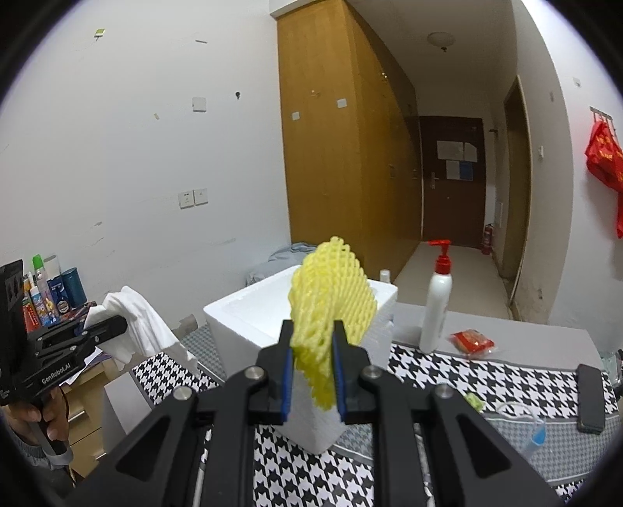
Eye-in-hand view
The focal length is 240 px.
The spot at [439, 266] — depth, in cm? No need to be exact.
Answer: about 34 cm
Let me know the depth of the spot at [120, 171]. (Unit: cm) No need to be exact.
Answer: about 74 cm
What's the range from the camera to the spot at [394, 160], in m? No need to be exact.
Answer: about 1.94 m
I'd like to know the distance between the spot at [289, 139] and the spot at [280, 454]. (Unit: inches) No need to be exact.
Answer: about 68 in
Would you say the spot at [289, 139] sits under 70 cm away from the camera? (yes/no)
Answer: no
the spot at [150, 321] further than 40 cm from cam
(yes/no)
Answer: no
